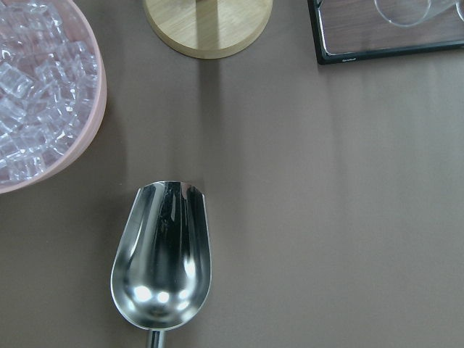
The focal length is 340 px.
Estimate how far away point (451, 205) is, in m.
0.384
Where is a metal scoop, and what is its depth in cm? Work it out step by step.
Location: (163, 254)
Edges: (113, 264), (211, 264)
Size in pixels = 211 - 113 = 98 px
True size: about 9.7 cm
Distance = focal length * true size / size in pixels = 340 * 9.7 / 98 = 33.7 cm
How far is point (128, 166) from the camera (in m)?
0.372
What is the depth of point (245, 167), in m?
0.377
